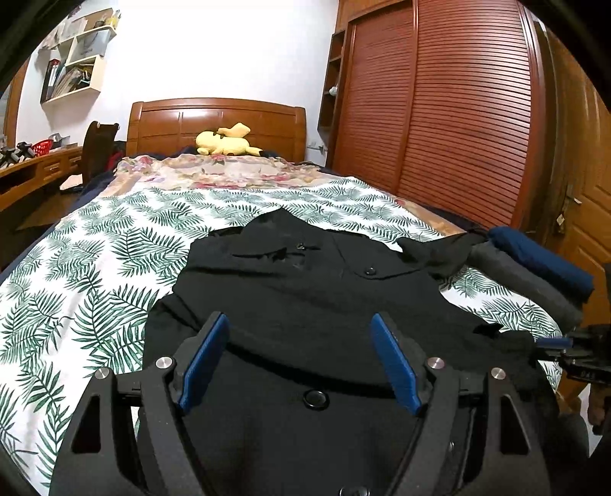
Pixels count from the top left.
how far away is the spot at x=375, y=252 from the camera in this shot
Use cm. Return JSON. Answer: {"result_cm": 48}
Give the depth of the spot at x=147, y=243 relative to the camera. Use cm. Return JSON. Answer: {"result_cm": 40}
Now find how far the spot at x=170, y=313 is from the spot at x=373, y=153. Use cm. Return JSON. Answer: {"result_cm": 137}
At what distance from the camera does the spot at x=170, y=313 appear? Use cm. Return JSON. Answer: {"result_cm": 25}
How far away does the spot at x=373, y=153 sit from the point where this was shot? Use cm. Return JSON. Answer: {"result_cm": 127}
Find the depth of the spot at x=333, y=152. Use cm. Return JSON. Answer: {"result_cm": 166}
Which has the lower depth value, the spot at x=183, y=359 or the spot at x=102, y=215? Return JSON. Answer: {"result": "spot at x=183, y=359"}
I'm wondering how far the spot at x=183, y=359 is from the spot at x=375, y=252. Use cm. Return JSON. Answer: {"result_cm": 45}
